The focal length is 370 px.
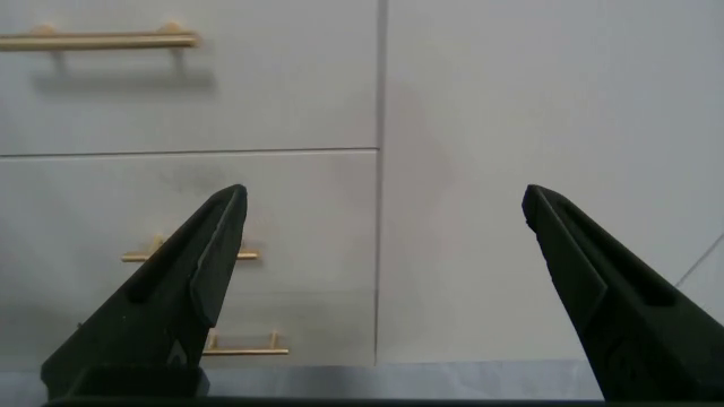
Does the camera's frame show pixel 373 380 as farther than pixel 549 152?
Yes

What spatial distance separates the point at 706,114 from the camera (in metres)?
0.364

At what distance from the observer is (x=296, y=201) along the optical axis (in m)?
0.412

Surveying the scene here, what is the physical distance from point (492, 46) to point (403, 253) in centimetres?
28.1

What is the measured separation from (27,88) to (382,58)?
29.1cm

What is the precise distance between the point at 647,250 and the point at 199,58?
0.623m

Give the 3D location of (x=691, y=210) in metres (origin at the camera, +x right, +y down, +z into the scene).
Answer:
(0.432, 0.009, 0.478)

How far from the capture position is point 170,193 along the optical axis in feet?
1.288

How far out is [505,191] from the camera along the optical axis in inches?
16.66

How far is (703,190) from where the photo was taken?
45.0 centimetres

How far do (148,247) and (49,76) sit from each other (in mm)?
222

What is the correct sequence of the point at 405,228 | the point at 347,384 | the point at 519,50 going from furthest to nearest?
the point at 347,384
the point at 405,228
the point at 519,50

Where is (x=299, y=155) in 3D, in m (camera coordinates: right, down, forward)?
(-0.060, -0.048, 0.367)

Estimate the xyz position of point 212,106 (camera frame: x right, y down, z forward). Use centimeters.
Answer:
(-13.0, -8.5, 32.5)

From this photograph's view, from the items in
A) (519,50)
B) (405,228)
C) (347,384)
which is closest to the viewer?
(519,50)

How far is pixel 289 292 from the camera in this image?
0.538 m

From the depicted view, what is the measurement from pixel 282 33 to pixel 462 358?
0.688 meters

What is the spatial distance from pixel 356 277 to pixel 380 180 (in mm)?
184

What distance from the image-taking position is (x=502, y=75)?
0.319 m

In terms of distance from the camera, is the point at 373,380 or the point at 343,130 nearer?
the point at 343,130

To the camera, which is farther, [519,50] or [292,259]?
[292,259]

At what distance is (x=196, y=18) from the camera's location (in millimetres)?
272

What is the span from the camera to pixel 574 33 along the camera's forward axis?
11.57 inches
